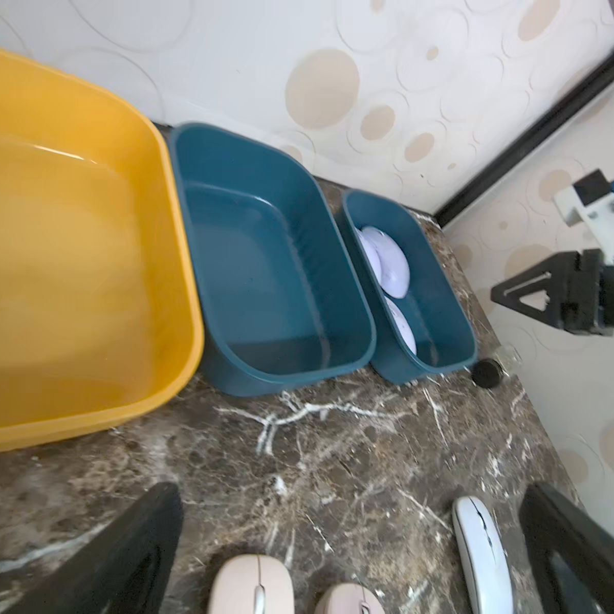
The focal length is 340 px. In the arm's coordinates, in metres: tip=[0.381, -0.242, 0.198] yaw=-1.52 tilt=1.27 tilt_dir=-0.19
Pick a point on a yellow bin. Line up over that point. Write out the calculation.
Yellow bin: pixel (34, 323)
Spot straight below the gripper: (162, 568)
Gap right in the image ≈ -0.119 m
Gap up in the image ≈ 0.113 m
Image right, in the arm's axes = (cos(yaw), sin(yaw)) = (cos(-1.52), sin(-1.52)) = (0.051, -0.999)
Image up, in the arm's axes = (-sin(yaw), cos(yaw)) = (0.999, 0.051)
Move = gap right · image right + gap up · image up = -0.119 · (0.051, -0.999) + 0.113 · (0.999, 0.051) = (0.107, 0.125) m
Target = tip + move = (0.381, -0.242) + (0.107, 0.125) = (0.488, -0.117) m
Length of the move = √(0.107² + 0.125²) = 0.165 m
Lined up before the move (within 0.02 m)? 0.165 ≥ 0.02, so no
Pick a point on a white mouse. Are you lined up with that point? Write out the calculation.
White mouse: pixel (477, 535)
Spot straight below the gripper: (162, 568)
Gap right in the image ≈ 0.287 m
Gap up in the image ≈ 0.038 m
Image right, in the arm's axes = (cos(yaw), sin(yaw)) = (cos(-1.52), sin(-1.52)) = (0.051, -0.999)
Image up, in the arm's axes = (-sin(yaw), cos(yaw)) = (0.999, 0.051)
Move = gap right · image right + gap up · image up = 0.287 · (0.051, -0.999) + 0.038 · (0.999, 0.051) = (0.053, -0.285) m
Target = tip + move = (0.381, -0.242) + (0.053, -0.285) = (0.434, -0.527) m
Length of the move = √(0.053² + (-0.285)²) = 0.290 m
Lined up (within 0.02 m)? 0.290 ≥ 0.02, so no
